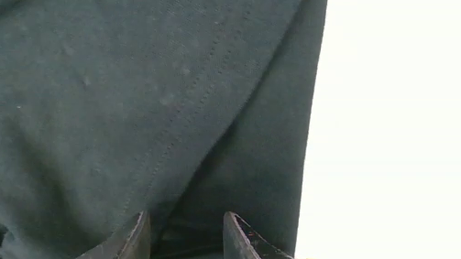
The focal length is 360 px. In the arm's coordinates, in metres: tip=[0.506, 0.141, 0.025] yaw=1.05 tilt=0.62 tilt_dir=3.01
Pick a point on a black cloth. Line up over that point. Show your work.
Black cloth: pixel (90, 71)
Where the gripper would land: (185, 221)
Offset right in the picture ≈ -0.036 m
Offset up in the picture ≈ 0.059 m
Picture right, in the arm's axes = (cos(yaw), sin(yaw)) = (cos(1.05), sin(1.05)) = (0.498, 0.867)
Picture up, in the arm's axes = (-sin(yaw), cos(yaw)) = (-0.867, 0.498)
Move = offset right × picture right + offset up × picture up = -0.036 × (0.498, 0.867) + 0.059 × (-0.867, 0.498) = (-0.069, -0.002) m
Target = tip + move = (0.506, 0.141) + (-0.069, -0.002) = (0.437, 0.139) m
Length of the move = √((-0.069)² + (-0.002)²) = 0.069 m
Lined up before the move (within 0.02 m)? 0.069 ≥ 0.02, so no
